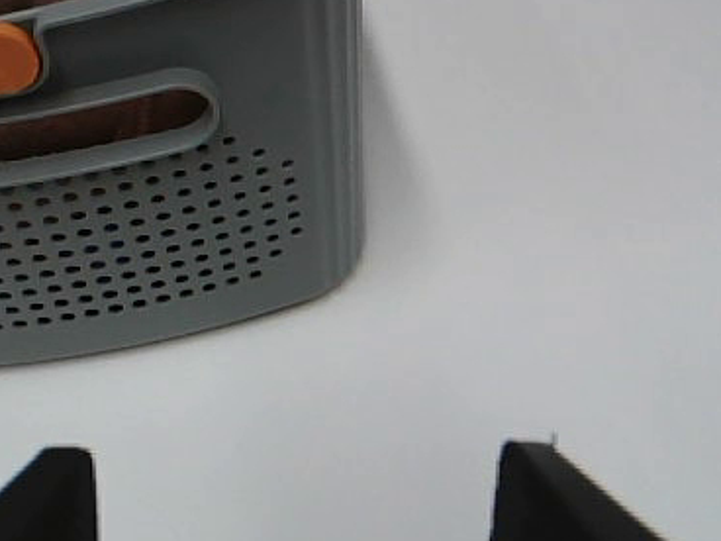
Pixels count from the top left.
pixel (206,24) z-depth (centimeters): 30.3
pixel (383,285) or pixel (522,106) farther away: pixel (522,106)
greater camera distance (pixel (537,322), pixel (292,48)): pixel (537,322)
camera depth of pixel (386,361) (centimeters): 42.6
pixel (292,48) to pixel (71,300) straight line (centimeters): 14.8
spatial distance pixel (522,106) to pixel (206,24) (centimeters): 26.2
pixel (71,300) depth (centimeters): 39.5
